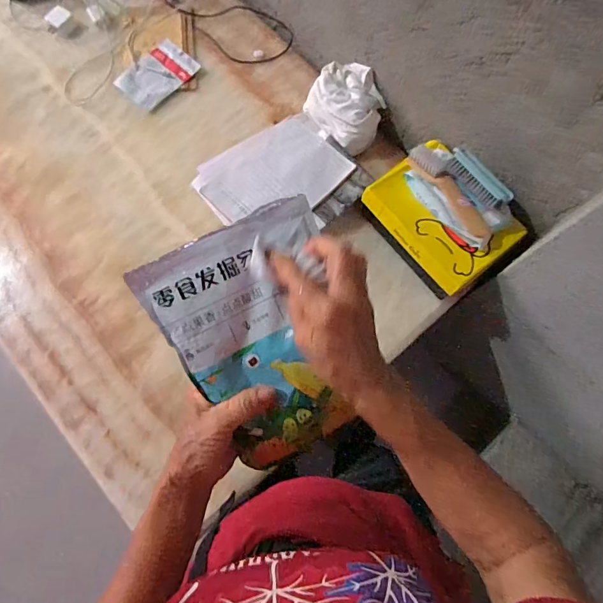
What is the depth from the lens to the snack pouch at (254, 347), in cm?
38.9
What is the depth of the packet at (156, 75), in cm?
96.9
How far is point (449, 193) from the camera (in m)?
0.752
